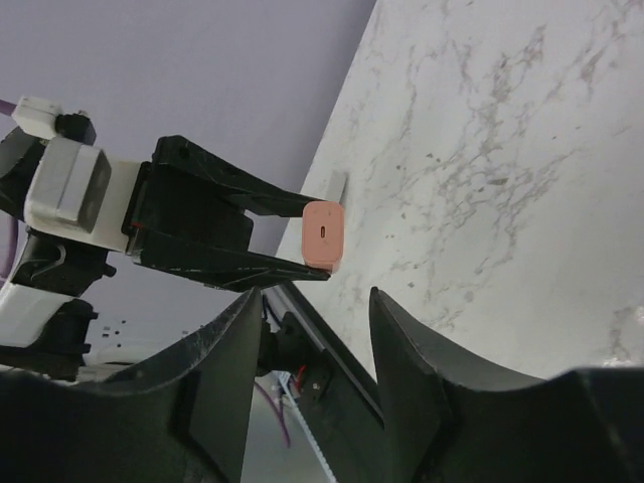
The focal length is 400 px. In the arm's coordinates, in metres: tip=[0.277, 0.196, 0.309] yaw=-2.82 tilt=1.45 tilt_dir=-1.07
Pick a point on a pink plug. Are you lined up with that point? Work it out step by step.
Pink plug: pixel (322, 234)
Going straight down, the gripper lands at: (640, 372)
Offset right in the picture ≈ -0.067 m
Offset up in the picture ≈ 0.074 m
Picture right, in the arm's axes = (cos(yaw), sin(yaw)) = (cos(-2.82), sin(-2.82)) = (-0.949, -0.316)
Picture up, in the arm's axes = (-sin(yaw), cos(yaw)) = (0.316, -0.949)
Move = offset right × picture right + offset up × picture up = -0.067 × (-0.949, -0.316) + 0.074 × (0.316, -0.949) = (0.087, -0.049) m
Target = tip + move = (0.277, 0.196) + (0.087, -0.049) = (0.364, 0.147) m
Distance to move = √(0.087² + (-0.049)²) = 0.100 m
Lined up (within 0.02 m)? 0.100 ≥ 0.02, so no
